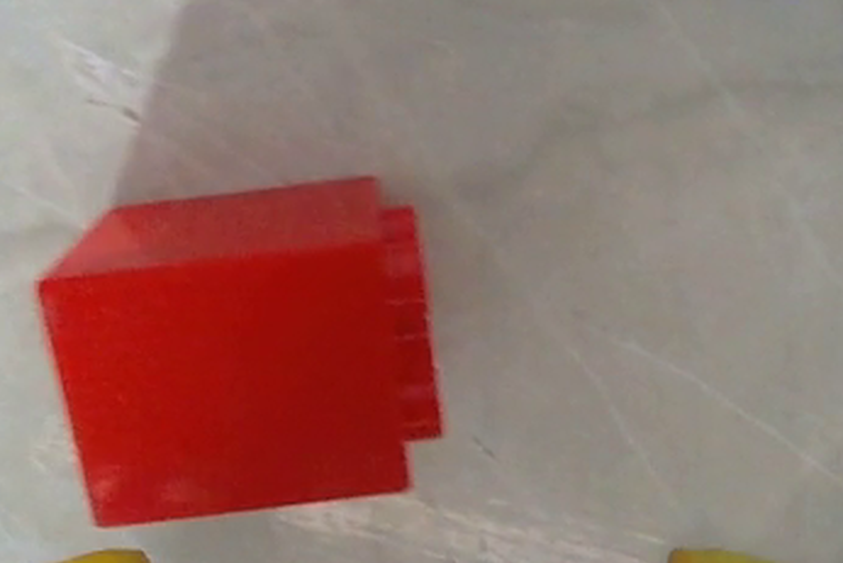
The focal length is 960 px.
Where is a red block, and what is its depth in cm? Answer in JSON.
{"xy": [237, 335], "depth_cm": 10.6}
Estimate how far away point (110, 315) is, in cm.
10.6
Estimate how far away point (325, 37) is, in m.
0.128
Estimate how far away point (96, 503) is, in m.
0.112
